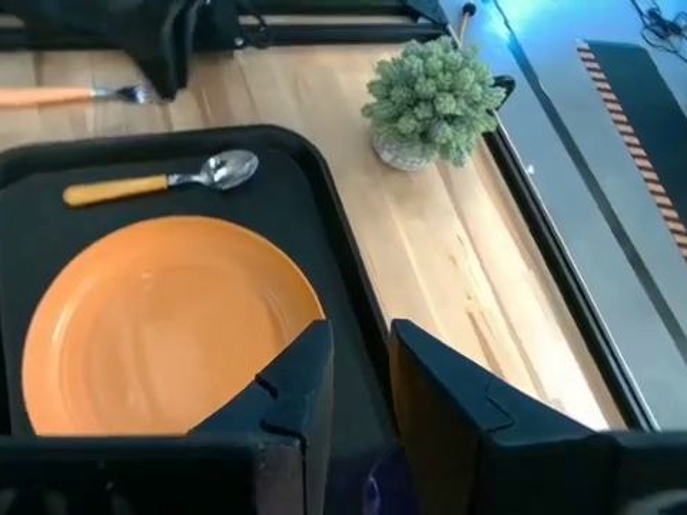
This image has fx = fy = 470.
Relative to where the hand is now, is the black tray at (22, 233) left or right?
left
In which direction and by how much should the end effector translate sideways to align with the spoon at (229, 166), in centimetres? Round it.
left 11 centimetres
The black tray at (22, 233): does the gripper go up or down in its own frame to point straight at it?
down
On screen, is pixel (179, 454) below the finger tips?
yes
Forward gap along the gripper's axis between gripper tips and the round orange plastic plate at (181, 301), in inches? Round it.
12 inches
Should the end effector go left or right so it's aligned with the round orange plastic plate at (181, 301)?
left
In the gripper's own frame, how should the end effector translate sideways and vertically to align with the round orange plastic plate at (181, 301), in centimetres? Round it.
left 14 centimetres / down 14 centimetres
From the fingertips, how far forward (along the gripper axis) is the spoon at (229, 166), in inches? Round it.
16 inches
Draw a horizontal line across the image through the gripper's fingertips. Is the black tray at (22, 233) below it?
no
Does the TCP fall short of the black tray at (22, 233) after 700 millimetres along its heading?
no
